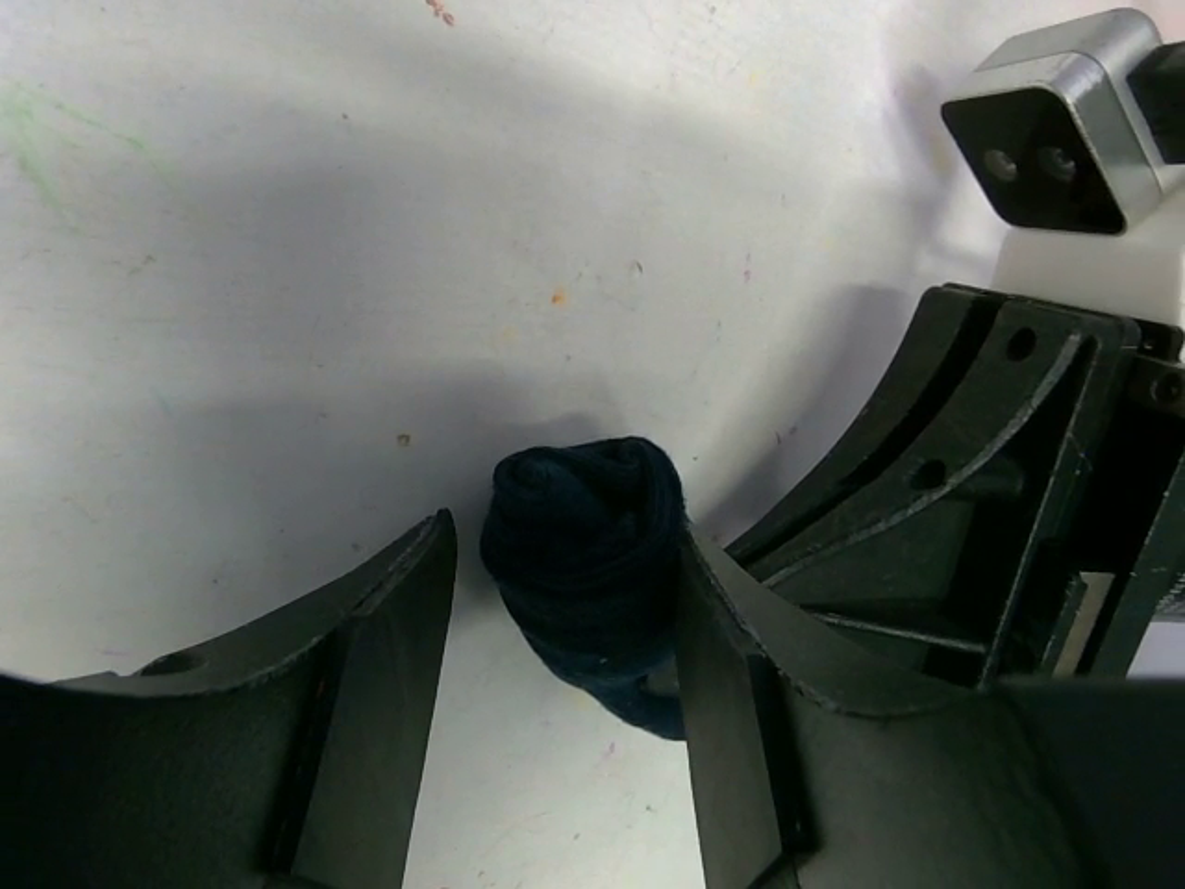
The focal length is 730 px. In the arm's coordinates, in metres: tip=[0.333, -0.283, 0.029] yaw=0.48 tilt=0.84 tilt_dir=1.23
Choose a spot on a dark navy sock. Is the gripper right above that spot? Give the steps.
Dark navy sock: pixel (586, 523)
Where the gripper would land: (561, 535)
Offset right in the image ≈ 0.004 m
Offset up in the image ≈ 0.004 m
Image right, in the arm's axes = (cos(yaw), sin(yaw)) = (cos(0.48), sin(0.48)) = (0.887, 0.462)
Image up, in the arm's axes = (-sin(yaw), cos(yaw)) = (-0.462, 0.887)
Move = offset right * image right + offset up * image up = 0.004 * (0.887, 0.462) + 0.004 * (-0.462, 0.887) = (0.002, 0.005) m
Target = tip + move = (0.333, -0.283) + (0.002, 0.005) = (0.335, -0.278) m
Distance to move = sqrt(0.002^2 + 0.005^2) = 0.005 m
Lined up (within 0.02 m)? 0.005 < 0.02, so yes
